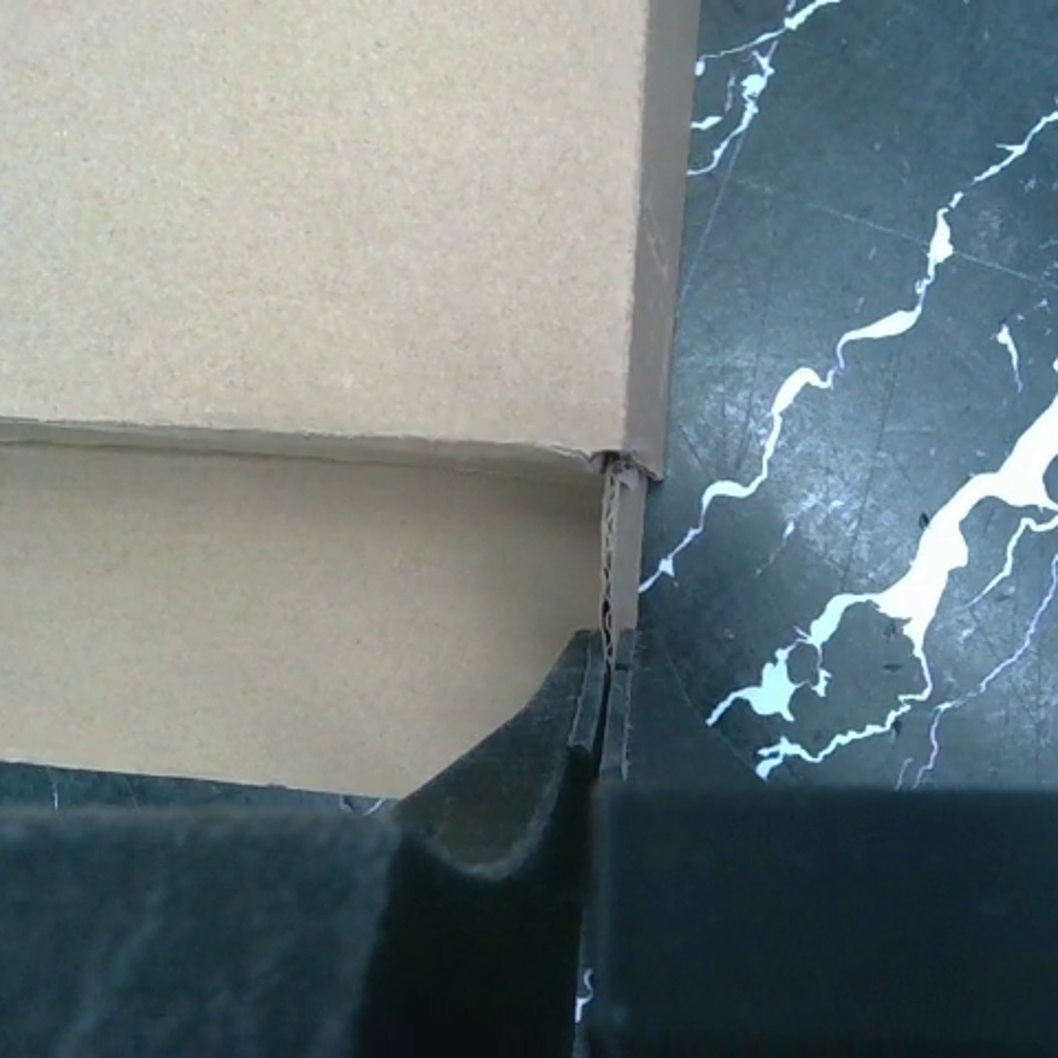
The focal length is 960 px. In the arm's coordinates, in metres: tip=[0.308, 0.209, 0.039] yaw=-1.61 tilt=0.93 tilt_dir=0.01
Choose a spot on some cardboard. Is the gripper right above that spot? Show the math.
Cardboard: at (137, 236)
Going straight down, the gripper lands at: (625, 644)
Offset right in the picture: about -0.050 m
Offset up in the picture: about 0.050 m
Picture right, in the arm's axes = (cos(yaw), sin(yaw)) = (cos(-1.61), sin(-1.61)) = (-0.039, -0.999)
Picture up, in the arm's axes = (-sin(yaw), cos(yaw)) = (0.999, -0.039)
Move = offset right * picture right + offset up * picture up = -0.050 * (-0.039, -0.999) + 0.050 * (0.999, -0.039) = (0.052, 0.048) m
Goal = tip + move = (0.308, 0.209) + (0.052, 0.048) = (0.360, 0.257) m
Length of the move = sqrt(0.052^2 + 0.048^2) = 0.071 m
Lined up (within 0.02 m)? 0.071 >= 0.02, so no
